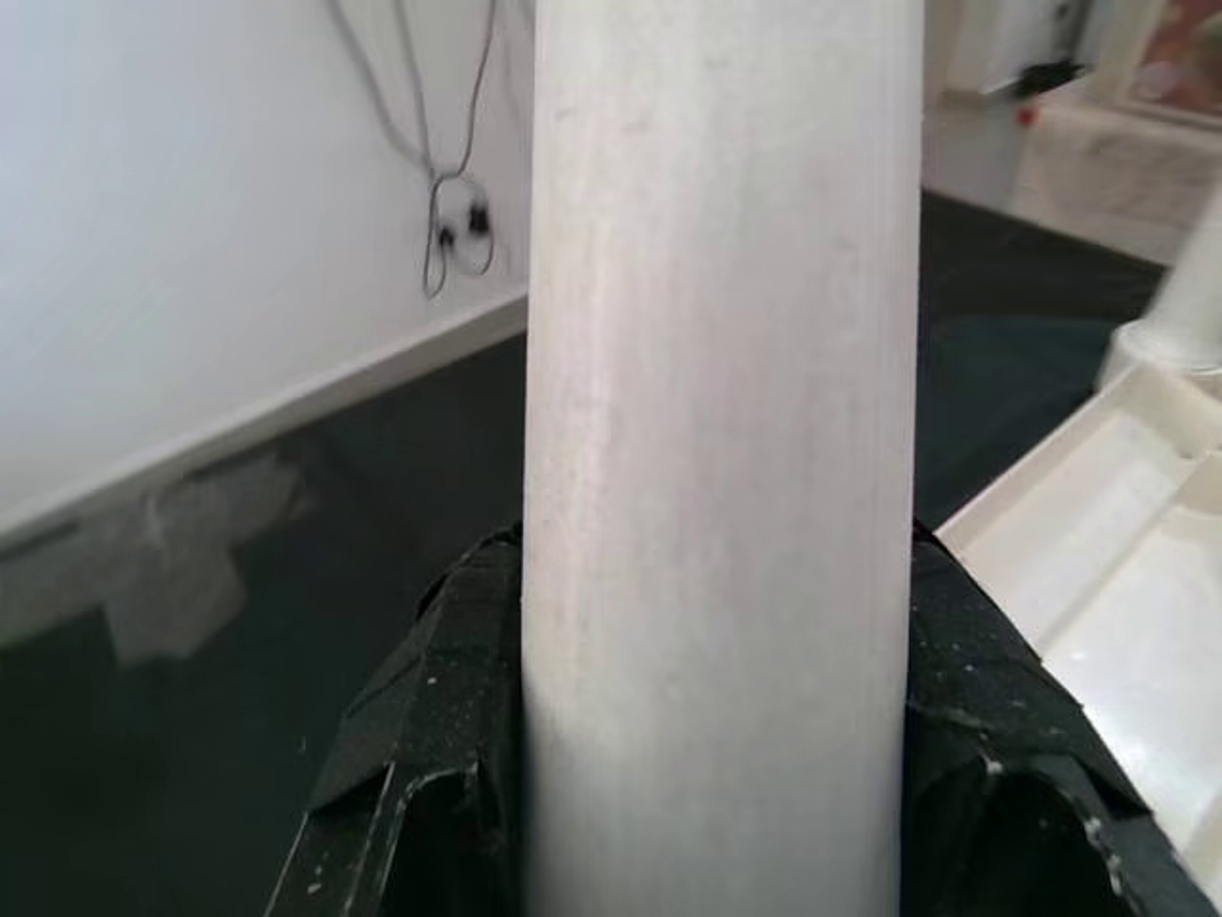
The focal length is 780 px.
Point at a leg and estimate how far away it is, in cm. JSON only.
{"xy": [716, 440], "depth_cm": 5.9}
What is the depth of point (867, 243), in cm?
6.1
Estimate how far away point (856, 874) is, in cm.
6.3
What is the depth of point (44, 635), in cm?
36.9
